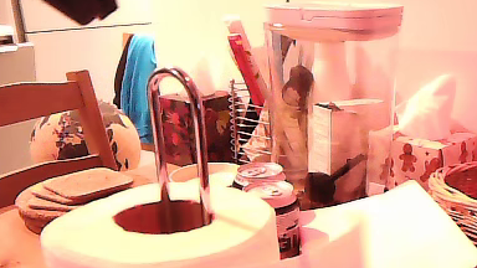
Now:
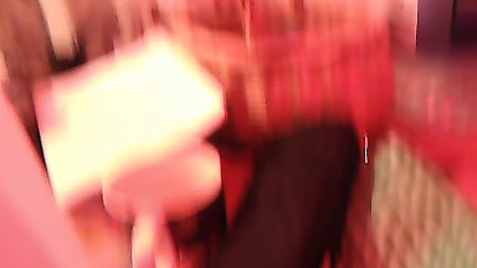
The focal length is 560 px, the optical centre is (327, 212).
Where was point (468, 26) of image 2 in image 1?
out of view
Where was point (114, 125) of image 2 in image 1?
[372, 258]
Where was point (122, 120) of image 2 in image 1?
[379, 255]
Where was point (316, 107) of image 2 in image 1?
out of view
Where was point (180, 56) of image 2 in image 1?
[437, 207]
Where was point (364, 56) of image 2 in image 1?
out of view
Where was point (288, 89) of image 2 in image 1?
out of view
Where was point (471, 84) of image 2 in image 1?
out of view
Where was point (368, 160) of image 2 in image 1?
out of view
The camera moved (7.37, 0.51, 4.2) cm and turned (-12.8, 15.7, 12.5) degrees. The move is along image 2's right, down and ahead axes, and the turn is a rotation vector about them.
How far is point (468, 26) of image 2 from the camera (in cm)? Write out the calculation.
In image 1: out of view, so can't triangulate
Estimated depth ≈ 52.7 cm
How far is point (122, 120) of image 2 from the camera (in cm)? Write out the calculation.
In image 1: (379, 255)
Lens distortion: small
Corrected for the turn = (379, 255) rotated by (12.8, -15.7, -12.5) degrees = (219, 134)
Parallax in x = 219 - 122 = 97 px
Pixels from centre = 219 - 327 = -108 px
Depth = (focal length · move right - pixels from centre · move ahead) / parallax = (560 · 7.37 - (-108) · 4.2) / 97 = (4127.2 - (-453.6)) / 97 = 4580.8 / 97 = 47.2 cm
